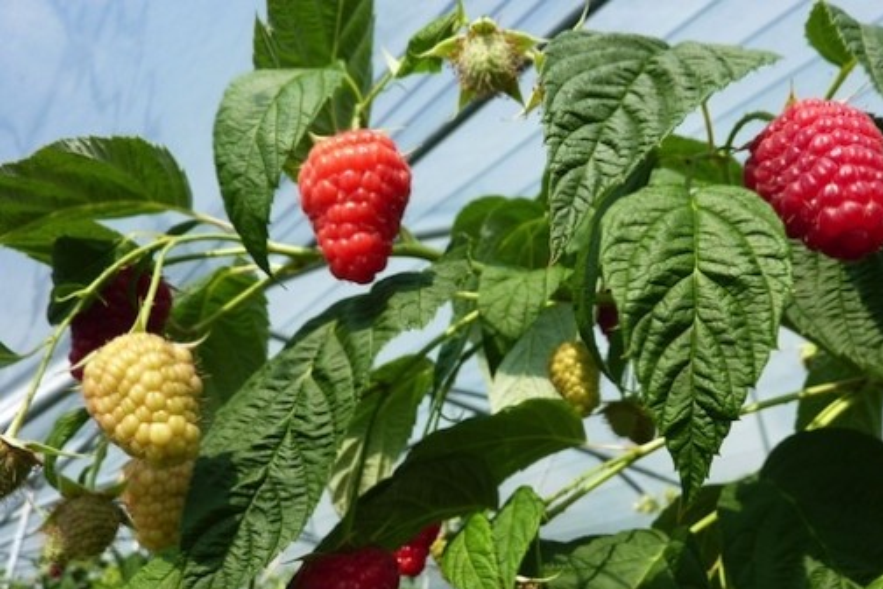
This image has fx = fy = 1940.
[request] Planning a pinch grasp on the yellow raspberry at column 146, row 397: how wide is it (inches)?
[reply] About 0.8 in
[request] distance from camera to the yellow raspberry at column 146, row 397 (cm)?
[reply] About 34.4 cm
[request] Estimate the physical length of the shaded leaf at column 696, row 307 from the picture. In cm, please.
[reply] About 4.7 cm
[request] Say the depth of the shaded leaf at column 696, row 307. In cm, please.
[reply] About 31.2 cm
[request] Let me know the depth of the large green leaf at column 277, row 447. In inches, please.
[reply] About 14.1 in
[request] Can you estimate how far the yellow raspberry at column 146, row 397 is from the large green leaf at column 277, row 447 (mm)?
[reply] About 28 mm
